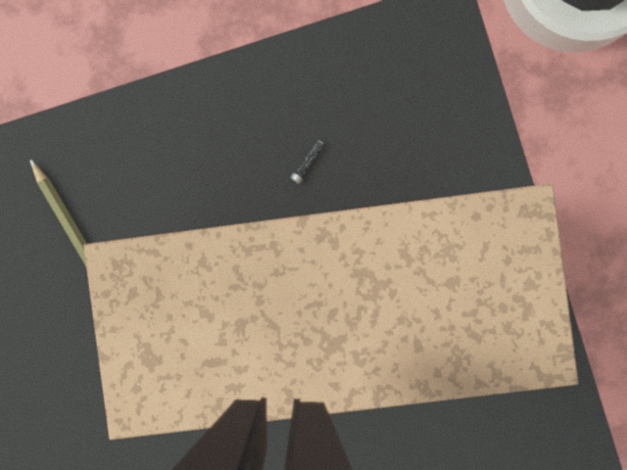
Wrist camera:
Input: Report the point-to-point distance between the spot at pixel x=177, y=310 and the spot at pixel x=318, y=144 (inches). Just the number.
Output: 5.9
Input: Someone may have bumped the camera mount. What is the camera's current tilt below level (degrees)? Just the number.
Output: 88
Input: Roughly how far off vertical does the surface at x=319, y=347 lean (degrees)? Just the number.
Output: 90
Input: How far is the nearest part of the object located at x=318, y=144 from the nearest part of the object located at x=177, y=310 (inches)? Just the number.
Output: 0.9
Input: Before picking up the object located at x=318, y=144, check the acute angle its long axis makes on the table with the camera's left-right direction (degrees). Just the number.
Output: 56
